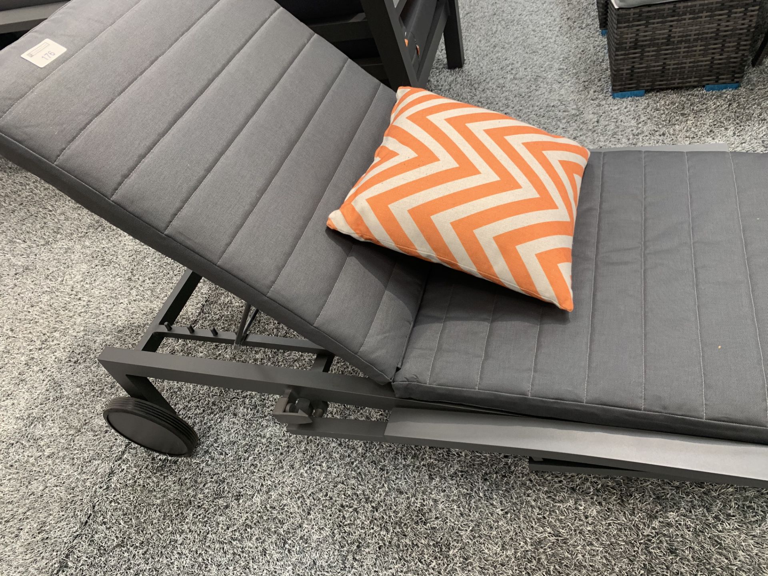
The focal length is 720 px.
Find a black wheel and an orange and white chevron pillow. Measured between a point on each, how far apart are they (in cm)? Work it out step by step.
Black wheel: at (151, 426), depth ≈ 141.9 cm
Orange and white chevron pillow: at (471, 196), depth ≈ 116.5 cm
Gap across the image ≈ 73.0 cm
Depth gap = 141.9 - 116.5 = 25.4 cm
Distance = sqrt(gap across the image^2 + depth gap^2) = sqrt(73.0^2 + 25.4^2) = 77.3 cm
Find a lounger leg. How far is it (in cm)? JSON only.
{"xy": [137, 385], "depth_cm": 138.7}
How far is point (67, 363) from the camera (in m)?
1.716
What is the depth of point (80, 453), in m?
1.554
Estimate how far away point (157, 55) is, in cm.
118.1
